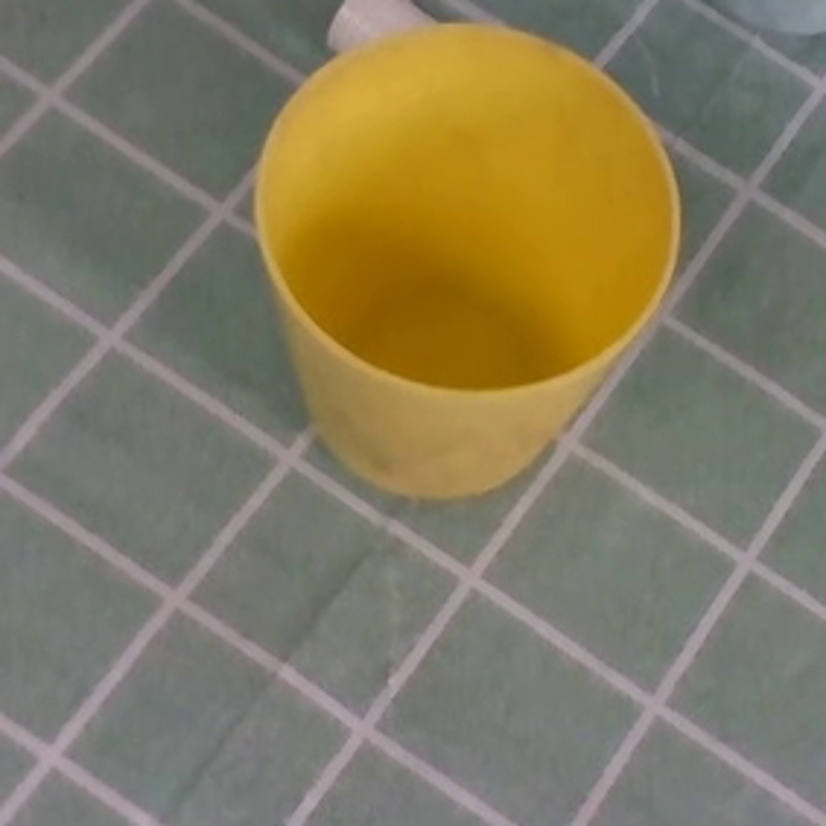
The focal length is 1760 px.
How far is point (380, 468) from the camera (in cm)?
37.9
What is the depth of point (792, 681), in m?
0.396
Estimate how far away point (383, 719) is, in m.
0.376
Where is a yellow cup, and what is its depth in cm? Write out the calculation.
Pixel: (468, 202)
Opposite edges: (418, 31), (534, 456)
Apparent span = √((534 − 418)² + (456 − 31)²) = 441 px
Actual span ≈ 9.0 cm
Distance = focal length × actual span ÷ apparent span = 1760 × 9.0 ÷ 441 = 35.9 cm
